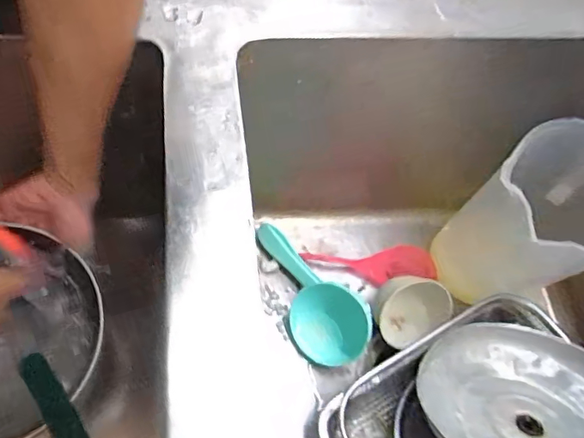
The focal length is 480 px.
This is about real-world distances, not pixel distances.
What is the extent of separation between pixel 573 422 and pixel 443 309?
0.164 m

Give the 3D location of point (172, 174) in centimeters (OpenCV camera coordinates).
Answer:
(-8.8, -3.2, 33.8)

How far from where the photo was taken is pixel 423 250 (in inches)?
27.00

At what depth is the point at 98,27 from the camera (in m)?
0.320

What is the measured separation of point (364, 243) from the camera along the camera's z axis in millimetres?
701

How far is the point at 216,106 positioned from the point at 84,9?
11.8 centimetres

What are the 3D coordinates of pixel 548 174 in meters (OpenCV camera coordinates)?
(0.290, -0.050, 0.649)

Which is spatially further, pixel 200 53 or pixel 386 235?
pixel 386 235

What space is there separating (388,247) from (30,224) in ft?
1.519

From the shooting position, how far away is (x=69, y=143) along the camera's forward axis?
38.7 centimetres

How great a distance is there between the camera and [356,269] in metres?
0.679

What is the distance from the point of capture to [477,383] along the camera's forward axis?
586 millimetres

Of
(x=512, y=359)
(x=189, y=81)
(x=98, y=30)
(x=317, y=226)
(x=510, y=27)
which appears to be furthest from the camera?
(x=510, y=27)

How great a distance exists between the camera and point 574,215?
0.631m

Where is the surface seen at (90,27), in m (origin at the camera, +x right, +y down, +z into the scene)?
(-0.141, -0.134, 0.318)

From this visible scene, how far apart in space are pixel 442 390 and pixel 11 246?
50.0 centimetres

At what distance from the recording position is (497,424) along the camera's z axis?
54.6 cm

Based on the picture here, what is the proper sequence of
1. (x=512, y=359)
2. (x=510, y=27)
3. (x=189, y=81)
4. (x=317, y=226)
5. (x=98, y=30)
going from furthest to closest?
(x=510, y=27), (x=317, y=226), (x=512, y=359), (x=189, y=81), (x=98, y=30)

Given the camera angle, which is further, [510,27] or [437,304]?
[510,27]

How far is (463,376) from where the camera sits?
0.592m

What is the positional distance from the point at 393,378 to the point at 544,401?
0.500ft

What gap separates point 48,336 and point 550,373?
0.558 meters

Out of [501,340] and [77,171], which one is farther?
[501,340]
